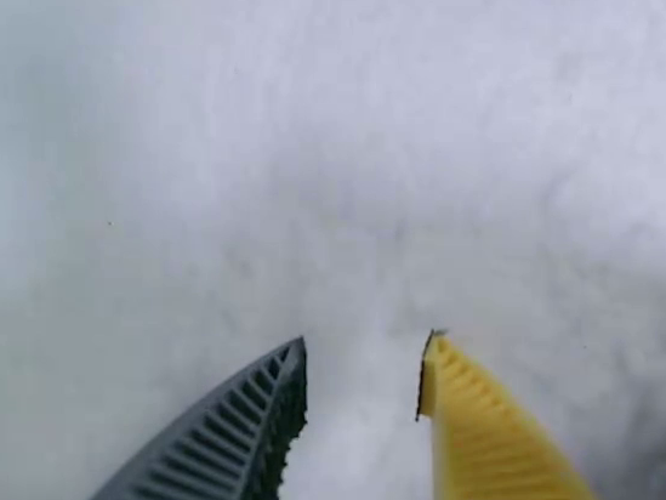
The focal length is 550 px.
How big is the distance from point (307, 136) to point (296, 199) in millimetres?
20

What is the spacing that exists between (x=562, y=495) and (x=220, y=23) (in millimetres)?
160

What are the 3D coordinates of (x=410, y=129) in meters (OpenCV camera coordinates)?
(0.024, -0.037, 0.170)

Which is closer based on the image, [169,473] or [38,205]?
[169,473]

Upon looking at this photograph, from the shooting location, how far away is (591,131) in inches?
6.60

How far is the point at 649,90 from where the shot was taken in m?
0.168

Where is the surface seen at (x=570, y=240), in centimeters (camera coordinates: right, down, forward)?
(7.0, -0.3, 16.5)

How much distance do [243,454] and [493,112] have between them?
124 mm

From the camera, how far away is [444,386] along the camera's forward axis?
12.4 cm

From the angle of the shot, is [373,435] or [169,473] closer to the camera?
[169,473]

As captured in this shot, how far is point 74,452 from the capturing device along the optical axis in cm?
16.4

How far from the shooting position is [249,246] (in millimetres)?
168

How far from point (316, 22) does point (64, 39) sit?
3.24 inches

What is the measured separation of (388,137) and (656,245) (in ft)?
0.278

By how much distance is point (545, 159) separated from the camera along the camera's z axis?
0.549 feet

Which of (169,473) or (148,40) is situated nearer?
(169,473)

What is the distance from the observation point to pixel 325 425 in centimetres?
16.2

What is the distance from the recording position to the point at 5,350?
0.168m

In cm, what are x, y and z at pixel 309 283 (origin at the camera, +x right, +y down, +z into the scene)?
(-0.7, 1.0, 16.6)

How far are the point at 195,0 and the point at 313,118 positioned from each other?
0.056m

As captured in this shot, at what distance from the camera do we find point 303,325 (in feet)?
0.541
